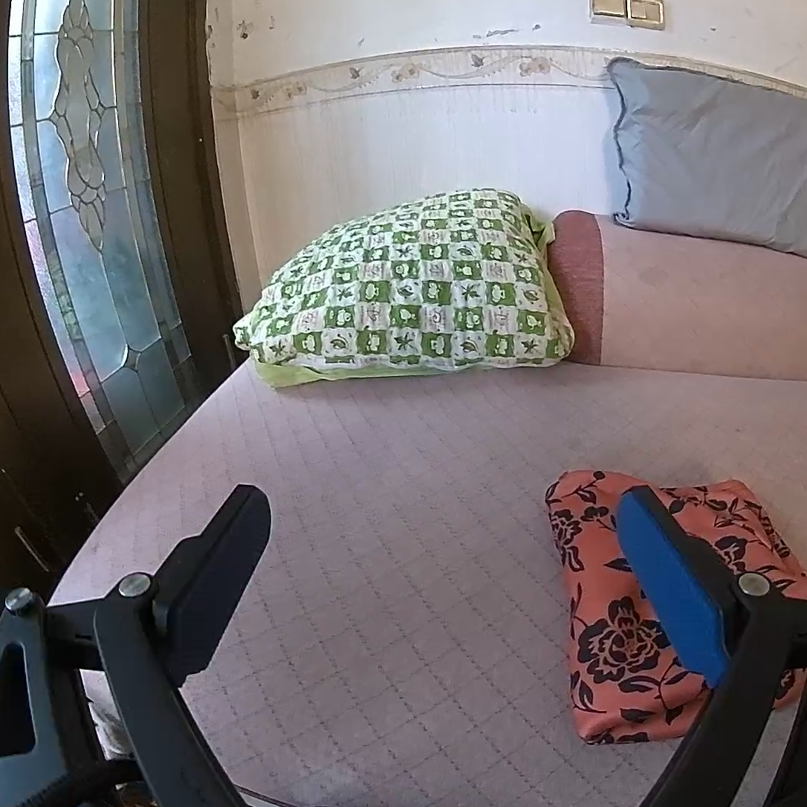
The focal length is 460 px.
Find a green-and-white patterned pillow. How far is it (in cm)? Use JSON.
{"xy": [440, 283], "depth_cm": 67.5}
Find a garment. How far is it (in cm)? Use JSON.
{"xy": [629, 685], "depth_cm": 23.4}
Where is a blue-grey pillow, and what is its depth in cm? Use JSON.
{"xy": [716, 159], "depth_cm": 72.2}
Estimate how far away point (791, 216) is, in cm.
70.3
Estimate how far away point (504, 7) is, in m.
0.78
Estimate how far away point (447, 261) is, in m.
0.69
